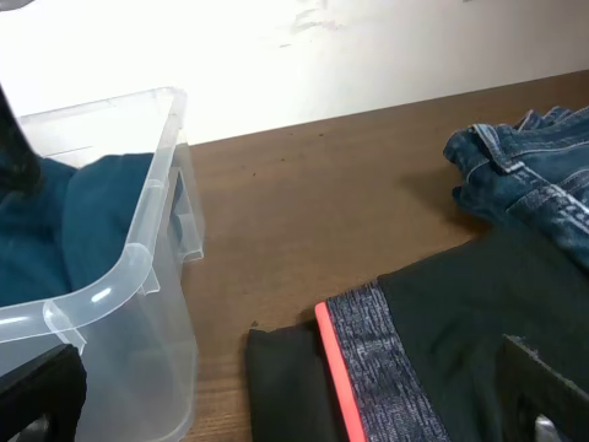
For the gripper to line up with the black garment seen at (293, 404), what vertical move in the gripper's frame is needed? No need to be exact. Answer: Down: 124 mm.
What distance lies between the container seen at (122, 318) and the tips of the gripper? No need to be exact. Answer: 100 mm.
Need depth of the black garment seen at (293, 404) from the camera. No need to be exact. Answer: 232 mm.
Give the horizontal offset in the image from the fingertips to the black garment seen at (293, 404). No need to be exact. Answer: Right: 12 mm.
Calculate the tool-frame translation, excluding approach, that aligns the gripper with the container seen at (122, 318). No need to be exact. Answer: Left: 65 mm, down: 38 mm.
